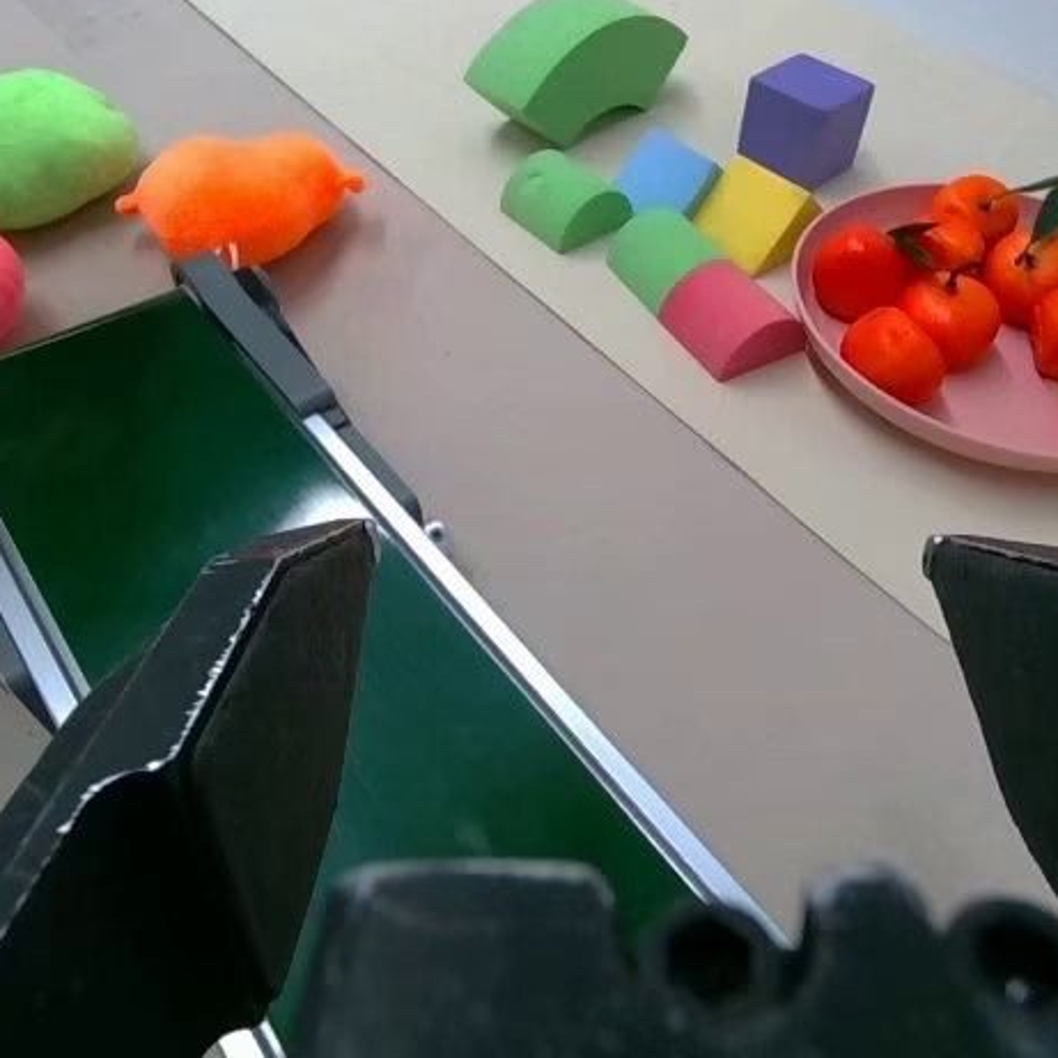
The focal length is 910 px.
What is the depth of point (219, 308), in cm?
29.2
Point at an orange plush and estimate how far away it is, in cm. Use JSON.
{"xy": [244, 191], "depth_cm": 38.3}
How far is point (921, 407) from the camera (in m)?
0.37
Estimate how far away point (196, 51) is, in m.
0.56
